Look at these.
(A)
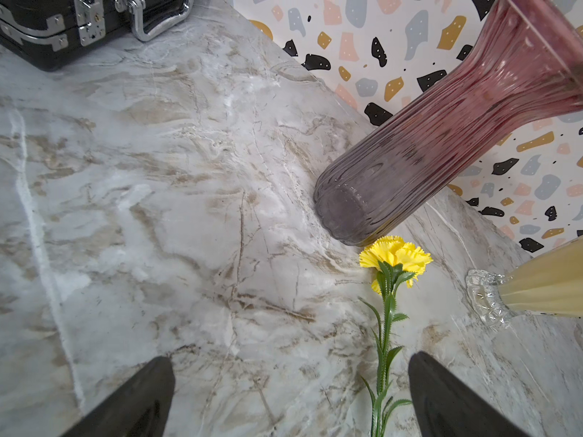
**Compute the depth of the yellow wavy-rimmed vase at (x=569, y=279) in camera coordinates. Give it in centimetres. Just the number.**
28.0

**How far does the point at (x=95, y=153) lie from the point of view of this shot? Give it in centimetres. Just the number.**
19.7

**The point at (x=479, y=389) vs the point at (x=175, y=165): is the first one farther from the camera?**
yes

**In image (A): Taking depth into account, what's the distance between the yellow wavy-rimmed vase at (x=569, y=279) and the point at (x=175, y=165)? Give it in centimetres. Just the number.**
44.2

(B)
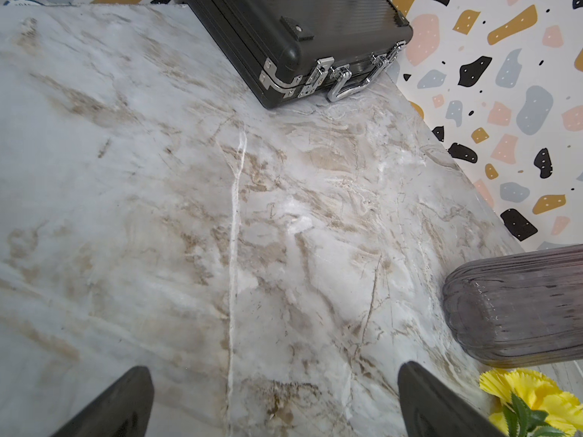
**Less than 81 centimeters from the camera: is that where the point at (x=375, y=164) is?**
yes

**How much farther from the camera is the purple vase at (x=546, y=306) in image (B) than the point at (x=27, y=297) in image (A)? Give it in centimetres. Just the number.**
8.2

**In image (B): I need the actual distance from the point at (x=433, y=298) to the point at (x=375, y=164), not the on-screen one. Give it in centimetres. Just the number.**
15.6

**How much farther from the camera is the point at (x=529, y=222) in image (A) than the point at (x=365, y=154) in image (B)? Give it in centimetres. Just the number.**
23.9

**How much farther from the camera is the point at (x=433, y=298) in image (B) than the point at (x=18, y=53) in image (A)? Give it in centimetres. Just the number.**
8.9

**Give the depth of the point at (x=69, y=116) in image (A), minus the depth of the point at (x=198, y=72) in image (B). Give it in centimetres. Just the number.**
-4.3

